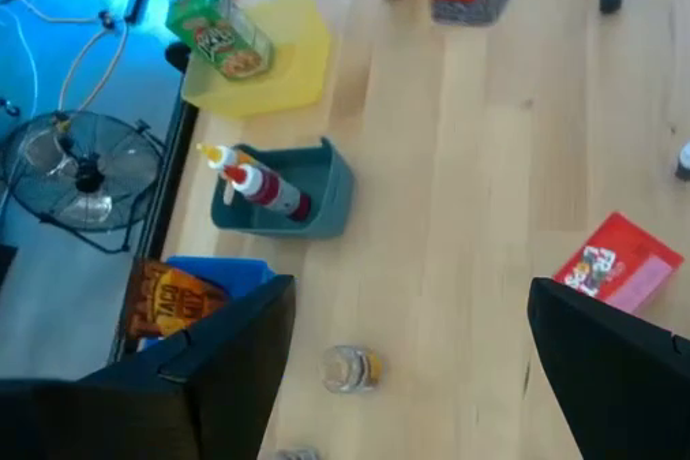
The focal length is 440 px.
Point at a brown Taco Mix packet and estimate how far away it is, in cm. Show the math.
Pixel: (172, 298)
Endpoints: (126, 298), (228, 298)
Size in the image = 228 - 126 = 102 px
Actual size ≈ 11.3 cm
Depth = focal length * actual size / size in the image = 440 * 11.3 / 102 = 48.7 cm
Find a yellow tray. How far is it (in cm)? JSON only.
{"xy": [288, 89], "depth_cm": 52.5}
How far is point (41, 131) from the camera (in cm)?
159.1
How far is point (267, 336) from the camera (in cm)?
8.6
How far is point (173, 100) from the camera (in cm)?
218.0
